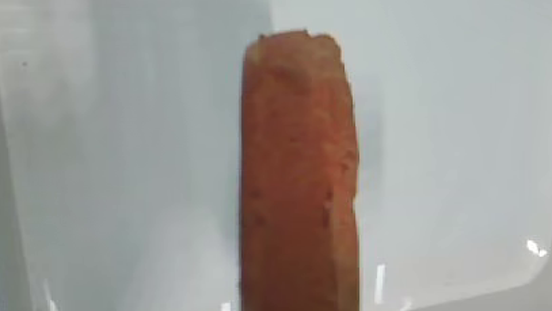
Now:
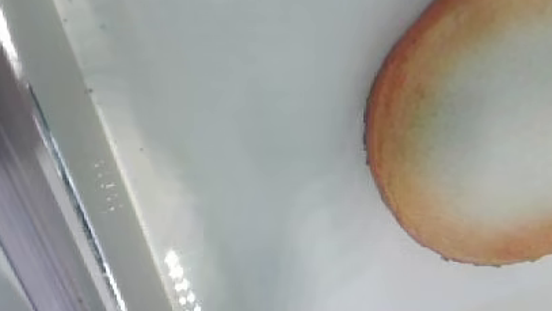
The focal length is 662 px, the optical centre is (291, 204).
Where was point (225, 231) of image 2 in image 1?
[94, 167]
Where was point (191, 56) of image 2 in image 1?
out of view
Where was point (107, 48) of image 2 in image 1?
out of view
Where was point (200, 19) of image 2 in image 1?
out of view
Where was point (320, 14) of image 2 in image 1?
out of view
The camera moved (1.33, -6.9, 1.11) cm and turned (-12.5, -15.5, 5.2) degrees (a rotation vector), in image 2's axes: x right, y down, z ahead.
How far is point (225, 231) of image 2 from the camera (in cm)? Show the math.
Match in image 1: (94, 167)
Lens distortion: small
Without the rotation = (94, 167) rotated by (12.5, 15.5, -5.2) degrees = (267, 32)
Shift in y = 32 - 231 = -199 px
Pixels from centre = 32 - 204 = -172 px
Depth = (focal length × move down - pixels from centre × move ahead) / shift = (662 × (-6.9) - (-172) × 1.11) / (-199) = (-4567.8 - (-190.92)) / (-199) = -4376.88 / (-199) = 22.0 cm
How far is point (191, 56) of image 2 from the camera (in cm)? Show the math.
Match in image 1: out of view, so can't triangulate
Depth ≈ 19.1 cm
